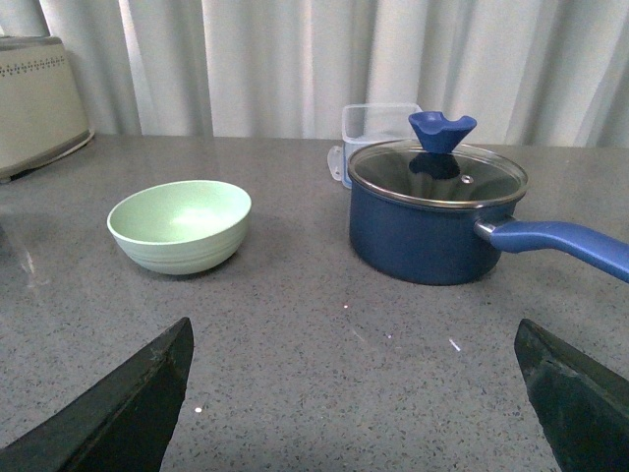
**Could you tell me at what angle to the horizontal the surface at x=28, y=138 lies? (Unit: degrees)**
90 deg

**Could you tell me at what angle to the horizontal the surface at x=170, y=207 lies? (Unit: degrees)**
72 deg

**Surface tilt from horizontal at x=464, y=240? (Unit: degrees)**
83 deg

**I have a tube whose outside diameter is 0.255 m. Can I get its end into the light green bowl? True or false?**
false

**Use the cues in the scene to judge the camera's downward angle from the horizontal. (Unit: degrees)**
30 deg

